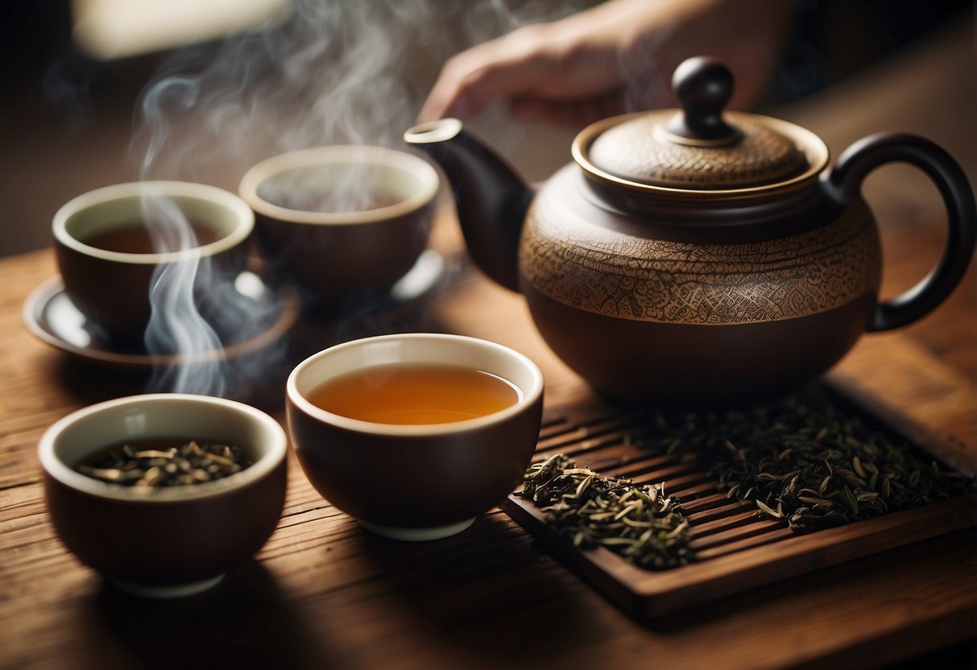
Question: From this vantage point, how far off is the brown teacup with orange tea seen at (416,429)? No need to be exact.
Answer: It's about 44 centimetres away.

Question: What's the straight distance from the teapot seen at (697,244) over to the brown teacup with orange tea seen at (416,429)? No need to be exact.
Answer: 12 centimetres or so.

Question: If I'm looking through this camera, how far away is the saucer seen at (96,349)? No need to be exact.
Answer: Depth: 57 centimetres.

